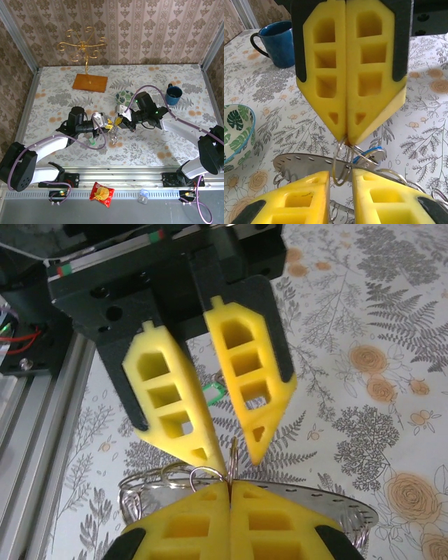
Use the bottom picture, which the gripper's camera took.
fingertips to the green key located at column 215, row 393 = 20cm
